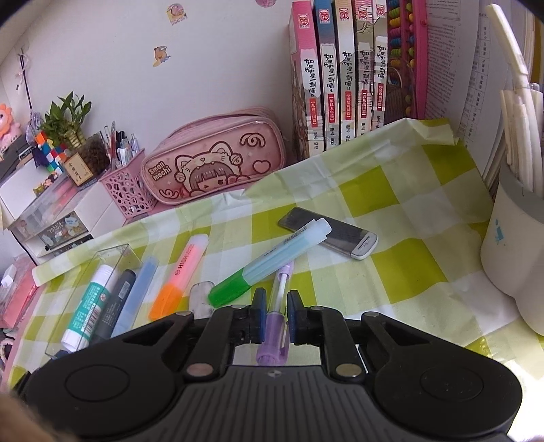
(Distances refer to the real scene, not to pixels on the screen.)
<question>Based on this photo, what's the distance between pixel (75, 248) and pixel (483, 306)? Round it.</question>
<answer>around 21 in</answer>
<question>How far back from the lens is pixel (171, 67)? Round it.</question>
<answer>around 13 in</answer>
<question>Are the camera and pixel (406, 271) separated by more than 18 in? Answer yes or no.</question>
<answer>no</answer>
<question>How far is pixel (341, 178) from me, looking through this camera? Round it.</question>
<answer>around 11 in</answer>
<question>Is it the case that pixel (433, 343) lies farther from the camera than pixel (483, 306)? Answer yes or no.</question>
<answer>no</answer>
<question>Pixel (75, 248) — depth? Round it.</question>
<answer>around 13 in</answer>
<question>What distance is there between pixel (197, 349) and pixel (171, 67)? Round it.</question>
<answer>around 17 in</answer>
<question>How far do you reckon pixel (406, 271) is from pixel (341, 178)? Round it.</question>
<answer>around 5 in</answer>
